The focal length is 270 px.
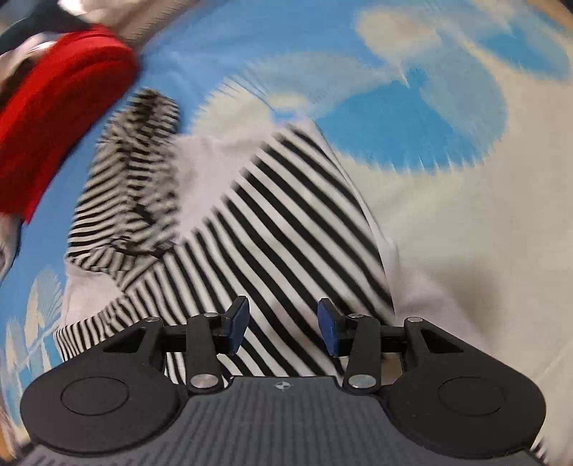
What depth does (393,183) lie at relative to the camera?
0.716 feet

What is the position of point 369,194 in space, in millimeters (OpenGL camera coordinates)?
(74, 41, -223)

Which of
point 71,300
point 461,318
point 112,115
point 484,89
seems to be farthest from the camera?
point 112,115

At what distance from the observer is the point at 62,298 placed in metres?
0.348

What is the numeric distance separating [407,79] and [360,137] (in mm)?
108

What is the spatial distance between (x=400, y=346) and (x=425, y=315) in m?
0.116

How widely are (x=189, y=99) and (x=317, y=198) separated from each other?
29.1 cm

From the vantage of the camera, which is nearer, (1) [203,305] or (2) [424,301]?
(2) [424,301]

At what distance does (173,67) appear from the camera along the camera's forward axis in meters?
0.435

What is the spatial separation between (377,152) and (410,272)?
0.116m

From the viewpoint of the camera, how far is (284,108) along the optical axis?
28.9cm

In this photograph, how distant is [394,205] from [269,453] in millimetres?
211

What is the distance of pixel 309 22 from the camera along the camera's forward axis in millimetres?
339

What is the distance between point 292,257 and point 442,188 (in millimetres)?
147

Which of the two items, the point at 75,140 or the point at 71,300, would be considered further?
the point at 75,140

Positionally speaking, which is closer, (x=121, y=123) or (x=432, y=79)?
(x=432, y=79)

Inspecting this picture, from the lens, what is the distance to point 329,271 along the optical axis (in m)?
0.215

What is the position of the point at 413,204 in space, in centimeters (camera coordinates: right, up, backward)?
(10.8, 3.2, -20.7)

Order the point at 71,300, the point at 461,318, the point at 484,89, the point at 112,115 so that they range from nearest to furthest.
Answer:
the point at 461,318, the point at 484,89, the point at 71,300, the point at 112,115

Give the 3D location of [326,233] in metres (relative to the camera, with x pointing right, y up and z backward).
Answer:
(0.035, 0.007, -0.226)

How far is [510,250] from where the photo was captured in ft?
0.539

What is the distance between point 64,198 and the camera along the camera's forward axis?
1.451 ft

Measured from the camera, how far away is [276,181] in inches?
10.21
